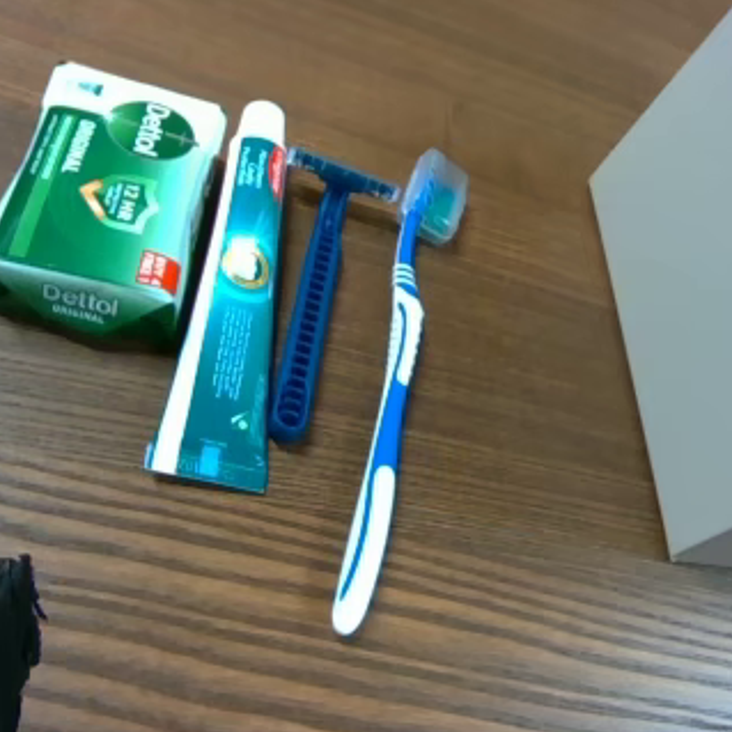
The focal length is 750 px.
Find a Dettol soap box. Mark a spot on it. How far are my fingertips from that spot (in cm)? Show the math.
Where the fingertips would meet: at (392, 596), depth ≈ 9.5 cm
Dettol soap box: at (83, 248), depth ≈ 20.5 cm
Ahead = object depth - fingertip depth = 20.5 - 9.5 = 11.0 cm
Right of the fingertips ≈ -8.6 cm
Down from the fingertips ≈ -5.7 cm
Distance = sqrt(ahead^2 + right^2 + down^2) = sqrt(11.0^2 + (-8.6)^2 + (-5.7)^2) = 15.1 cm
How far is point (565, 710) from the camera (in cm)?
21.6
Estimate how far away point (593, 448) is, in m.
0.273
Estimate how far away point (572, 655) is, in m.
0.226
